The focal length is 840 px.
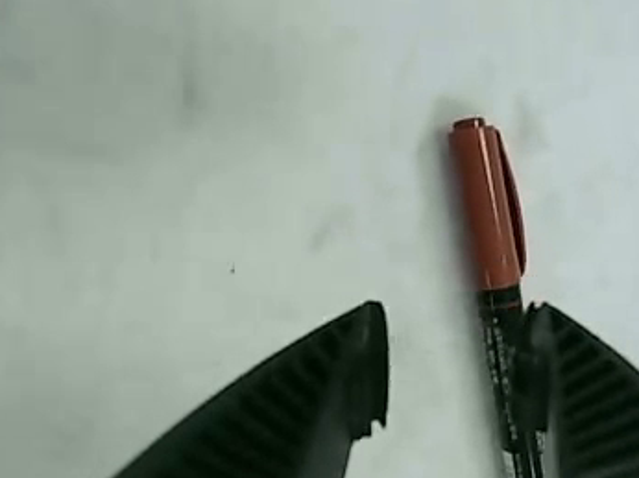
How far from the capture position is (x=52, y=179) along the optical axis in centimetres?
19.7

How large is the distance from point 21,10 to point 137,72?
28 millimetres

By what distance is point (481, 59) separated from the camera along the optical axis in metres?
0.209

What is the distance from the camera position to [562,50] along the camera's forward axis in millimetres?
212

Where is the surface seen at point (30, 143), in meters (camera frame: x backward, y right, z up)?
(-0.196, -0.065, 0.022)

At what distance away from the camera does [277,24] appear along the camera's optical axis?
0.663ft

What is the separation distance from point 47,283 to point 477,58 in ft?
0.381

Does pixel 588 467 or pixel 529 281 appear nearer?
pixel 588 467

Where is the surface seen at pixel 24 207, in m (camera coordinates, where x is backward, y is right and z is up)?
(-0.197, -0.066, 0.007)

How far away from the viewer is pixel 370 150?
20.7 cm

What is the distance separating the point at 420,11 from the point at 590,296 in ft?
0.283

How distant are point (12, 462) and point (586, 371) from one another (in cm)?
14.1

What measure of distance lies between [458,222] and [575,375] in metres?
0.104

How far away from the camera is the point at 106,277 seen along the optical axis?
0.657ft

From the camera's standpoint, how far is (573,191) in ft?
0.703

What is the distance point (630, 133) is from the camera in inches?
8.49

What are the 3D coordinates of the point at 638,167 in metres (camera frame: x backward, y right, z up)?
(-0.217, 0.085, 0.019)

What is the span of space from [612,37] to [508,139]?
40mm

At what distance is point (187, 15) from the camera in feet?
0.654
